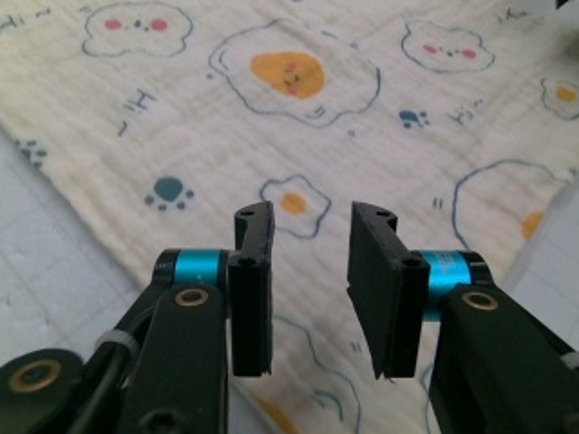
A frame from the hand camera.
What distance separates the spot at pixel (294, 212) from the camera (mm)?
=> Approximately 158mm
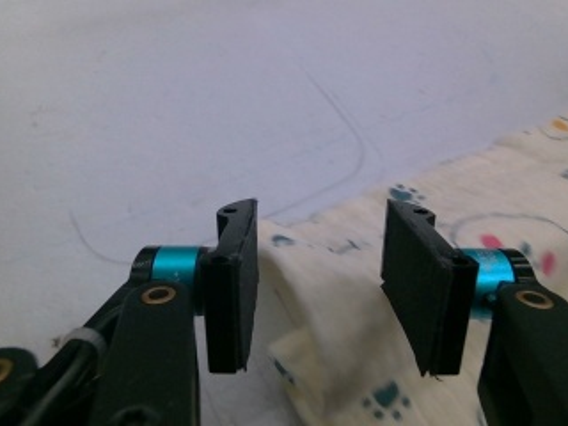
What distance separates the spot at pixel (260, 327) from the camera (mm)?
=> Approximately 146mm
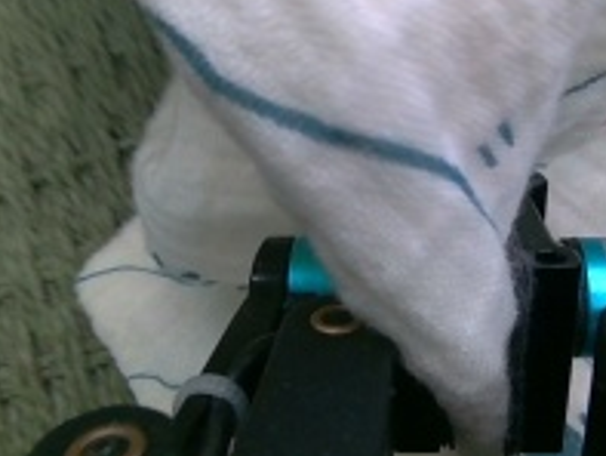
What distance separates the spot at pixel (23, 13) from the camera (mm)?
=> Approximately 165mm
